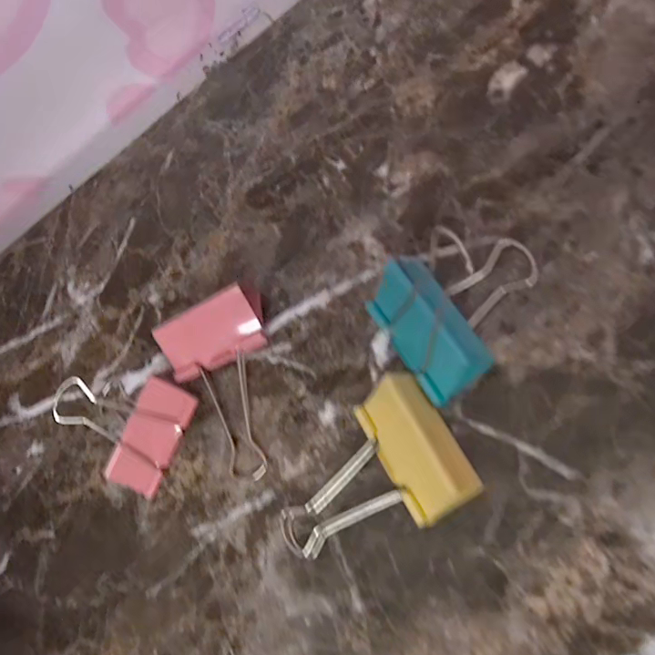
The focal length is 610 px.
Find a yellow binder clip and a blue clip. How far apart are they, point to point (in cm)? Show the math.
Yellow binder clip: at (410, 442), depth ≈ 23.1 cm
Blue clip: at (440, 346), depth ≈ 22.8 cm
Offset across the image ≈ 3.5 cm
Depth offset = 23.1 − 22.8 = 0.3 cm
Straight-line distance = √(offset across the image² + depth offset²) = √(3.5² + 0.3²) = 3.5 cm
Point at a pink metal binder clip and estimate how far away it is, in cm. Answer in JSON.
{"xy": [161, 414], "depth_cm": 29.0}
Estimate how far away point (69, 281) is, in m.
0.35
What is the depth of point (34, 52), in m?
0.32
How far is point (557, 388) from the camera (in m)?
0.22
